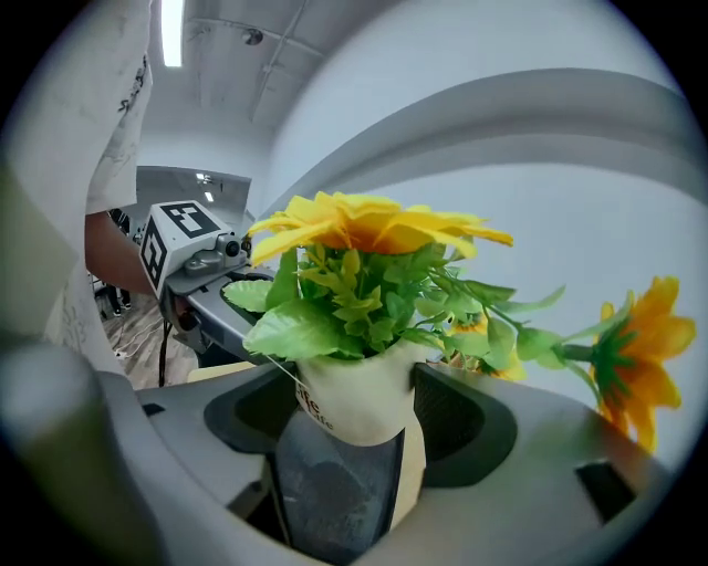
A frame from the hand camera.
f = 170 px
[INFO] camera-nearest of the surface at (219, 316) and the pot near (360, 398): The pot near (360, 398).
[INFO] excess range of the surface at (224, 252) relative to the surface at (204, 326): 4.6 cm.
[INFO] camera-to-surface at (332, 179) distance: 90.9 cm.
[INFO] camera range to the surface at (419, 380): 7.8 cm.
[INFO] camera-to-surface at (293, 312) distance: 8.5 cm.
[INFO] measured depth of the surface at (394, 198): 58.8 cm.
